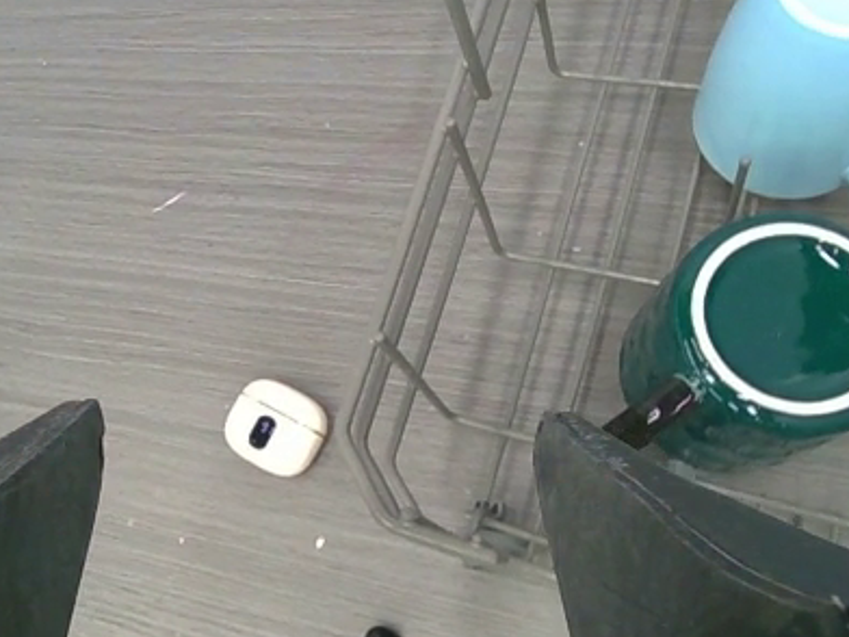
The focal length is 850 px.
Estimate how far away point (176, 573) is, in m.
0.463
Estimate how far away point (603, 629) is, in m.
0.113
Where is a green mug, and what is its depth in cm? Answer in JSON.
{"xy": [767, 339], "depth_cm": 29.1}
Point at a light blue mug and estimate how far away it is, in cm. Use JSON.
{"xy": [826, 46], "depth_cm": 30.5}
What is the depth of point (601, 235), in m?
0.451
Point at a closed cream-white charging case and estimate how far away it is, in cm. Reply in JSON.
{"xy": [276, 425], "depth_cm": 44.7}
